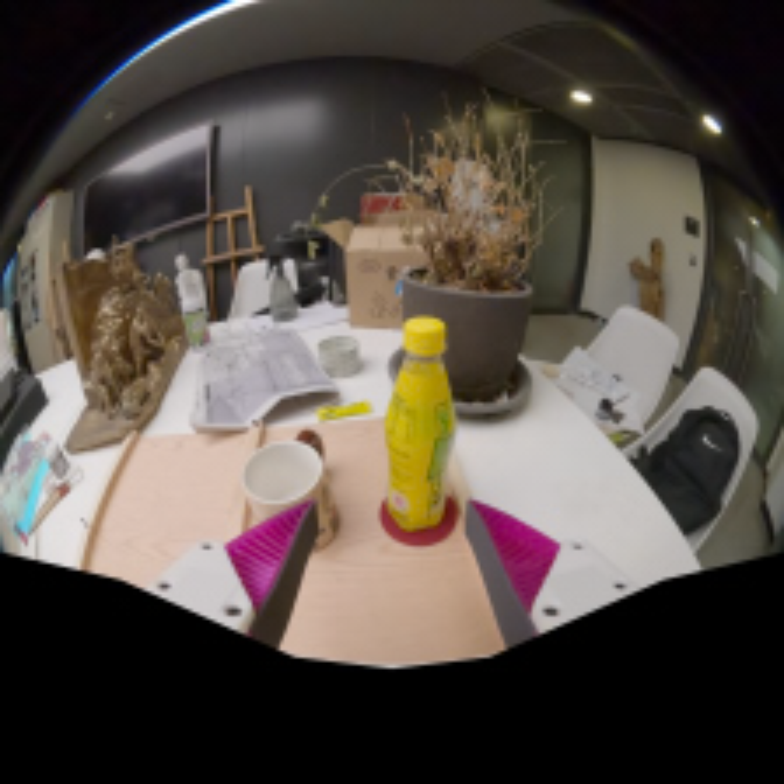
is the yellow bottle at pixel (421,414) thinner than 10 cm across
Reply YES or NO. YES
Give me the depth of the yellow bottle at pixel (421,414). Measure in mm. about 232 mm
